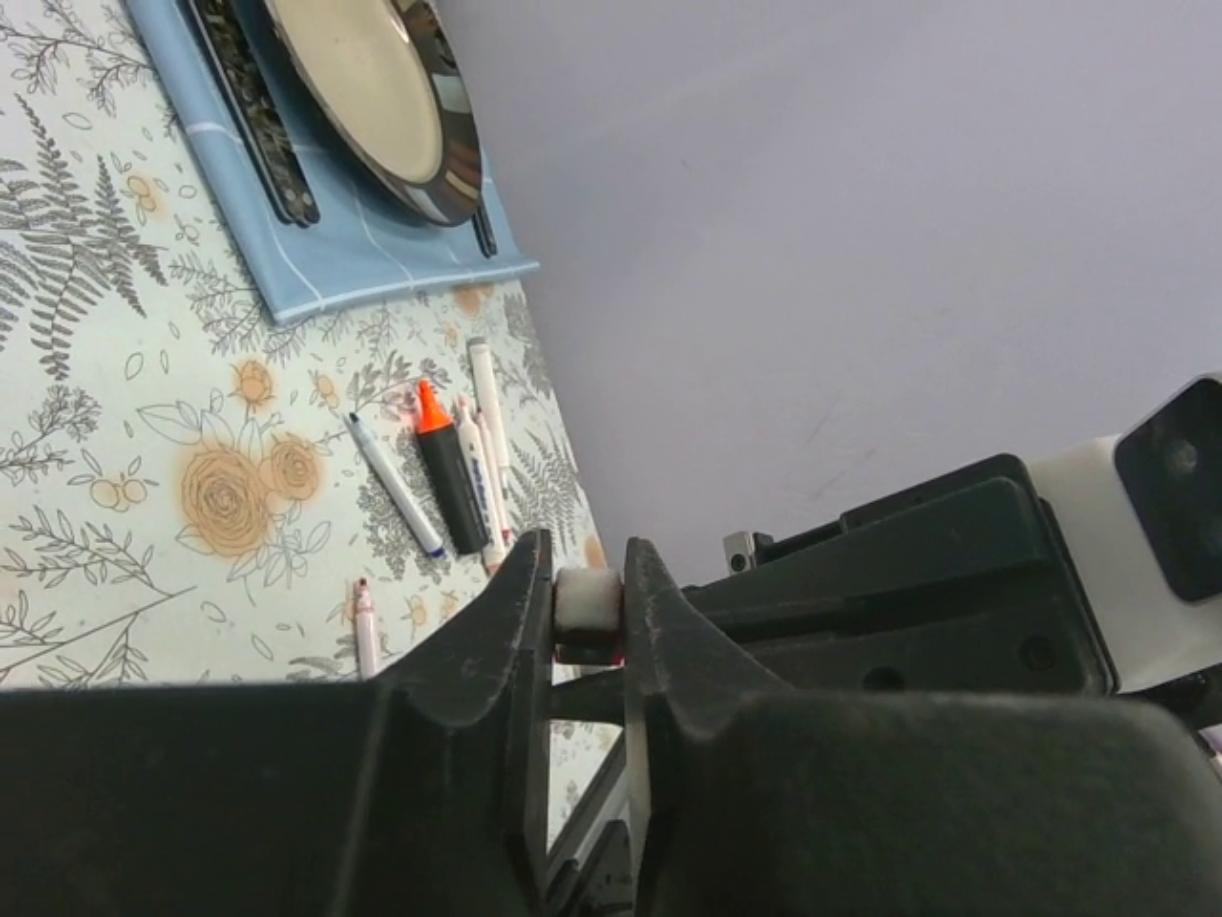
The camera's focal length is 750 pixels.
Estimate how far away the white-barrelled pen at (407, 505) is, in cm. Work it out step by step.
Physical span ≈ 8.8 cm
Edges: (350, 413), (440, 557)
Apparent span = √((440 - 350)² + (557 - 413)²) = 170 px
Distance from the camera = focal length × physical span / apparent span = 750 × 8.8 / 170 = 38.8 cm
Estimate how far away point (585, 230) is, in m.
0.652
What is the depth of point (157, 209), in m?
0.287
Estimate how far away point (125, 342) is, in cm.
25.8
